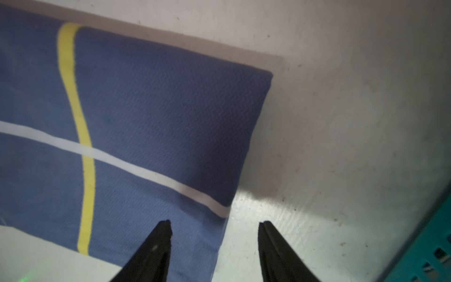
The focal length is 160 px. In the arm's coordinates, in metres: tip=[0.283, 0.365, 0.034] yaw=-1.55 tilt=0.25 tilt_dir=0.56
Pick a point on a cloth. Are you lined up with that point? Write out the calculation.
Cloth: at (152, 108)
Going straight down, the gripper lands at: (223, 215)
Error right in the picture ≈ -0.042 m
Error up in the picture ≈ 0.066 m
Picture right, in the arm's axes = (cos(yaw), sin(yaw)) = (cos(-1.55), sin(-1.55)) = (0.021, -1.000)
Picture up, in the arm's axes = (-sin(yaw), cos(yaw)) = (1.000, 0.021)
Move = error right × picture right + error up × picture up = -0.042 × (0.021, -1.000) + 0.066 × (1.000, 0.021) = (0.065, 0.043) m
New position = tip + move = (0.283, 0.365) + (0.065, 0.043) = (0.348, 0.408) m
Distance to move = √(0.065² + 0.043²) = 0.078 m
Lined up (within 0.02 m)? 0.078 ≥ 0.02, so no
